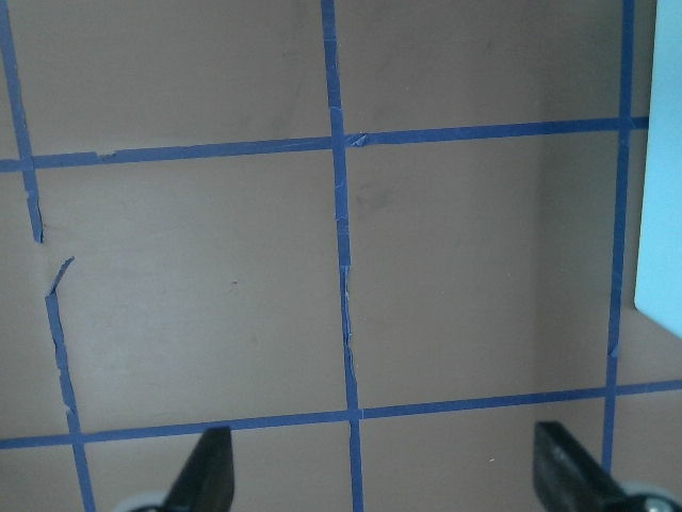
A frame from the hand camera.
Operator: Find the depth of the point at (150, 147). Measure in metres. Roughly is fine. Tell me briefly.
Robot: Roughly 0.39 m.
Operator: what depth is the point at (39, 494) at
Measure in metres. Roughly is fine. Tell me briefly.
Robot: Roughly 0.45 m.
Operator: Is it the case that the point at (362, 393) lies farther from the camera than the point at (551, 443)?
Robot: yes
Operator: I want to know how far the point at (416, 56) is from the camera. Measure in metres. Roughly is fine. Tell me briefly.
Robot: Around 0.39 m.
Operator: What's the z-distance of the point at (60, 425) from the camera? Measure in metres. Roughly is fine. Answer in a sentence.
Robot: The camera is 0.44 m from the point at (60, 425).
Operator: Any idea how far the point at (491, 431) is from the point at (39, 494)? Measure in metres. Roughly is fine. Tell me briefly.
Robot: 0.42 m
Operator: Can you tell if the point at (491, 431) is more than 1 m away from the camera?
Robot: no
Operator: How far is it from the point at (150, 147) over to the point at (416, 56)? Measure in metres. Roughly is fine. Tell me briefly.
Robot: Best guess: 0.22 m.
